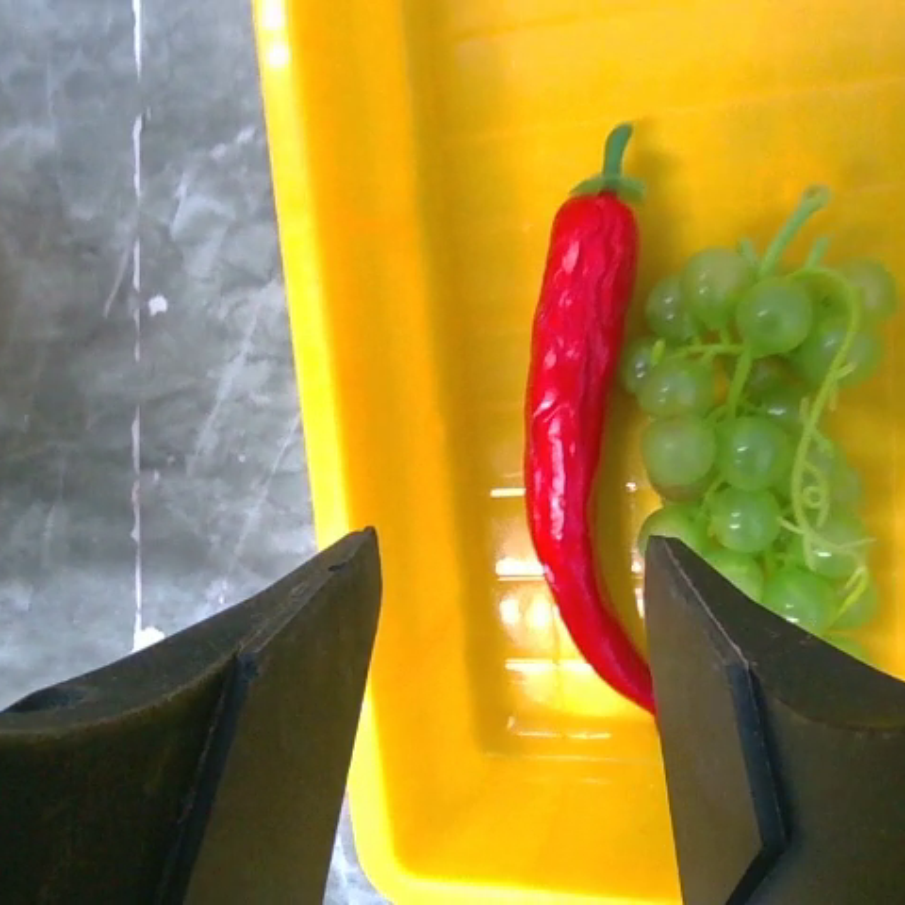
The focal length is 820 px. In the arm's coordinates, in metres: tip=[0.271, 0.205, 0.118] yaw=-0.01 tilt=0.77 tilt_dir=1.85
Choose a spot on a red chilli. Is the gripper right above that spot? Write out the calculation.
Red chilli: at (587, 281)
Where the gripper would land: (605, 476)
Offset right in the picture ≈ -0.004 m
Offset up in the picture ≈ 0.053 m
Picture right, in the arm's axes = (cos(yaw), sin(yaw)) = (cos(-0.01), sin(-0.01)) = (1.000, -0.010)
Picture up, in the arm's axes = (-sin(yaw), cos(yaw)) = (0.010, 1.000)
Move = offset right × picture right + offset up × picture up = -0.004 × (1.000, -0.010) + 0.053 × (0.010, 1.000) = (-0.003, 0.053) m
Goal = tip + move = (0.271, 0.205) + (-0.003, 0.053) = (0.268, 0.258) m
Length of the move = √((-0.003)² + 0.053²) = 0.053 m
Lined up (within 0.02 m)? 0.053 ≥ 0.02, so no
